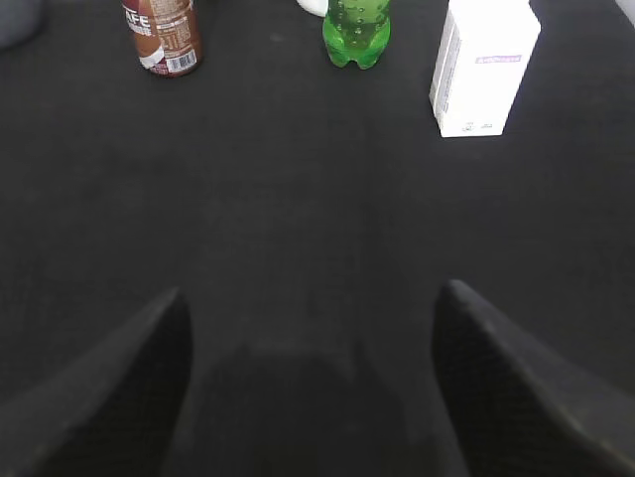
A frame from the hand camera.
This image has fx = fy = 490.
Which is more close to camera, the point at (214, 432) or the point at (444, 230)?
point at (214, 432)

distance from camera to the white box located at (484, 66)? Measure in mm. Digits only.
332

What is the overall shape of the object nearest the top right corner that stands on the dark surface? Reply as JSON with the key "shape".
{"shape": "rectangular box"}

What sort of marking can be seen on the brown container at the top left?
It has a printed label with pale lettering and a small white panel near its base.

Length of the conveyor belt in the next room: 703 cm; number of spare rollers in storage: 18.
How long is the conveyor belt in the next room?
The conveyor belt in the next room is 703 cm long.

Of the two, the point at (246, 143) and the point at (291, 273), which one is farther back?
point at (246, 143)

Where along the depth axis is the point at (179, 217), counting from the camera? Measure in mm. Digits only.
334

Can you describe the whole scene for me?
The view shows a mostly empty black surface with a few items along its far edge, including a brown container with a printed label, the base of a green bottle and a white carton. Two dark, blurry gripper fingers reach in from the bottom corners.

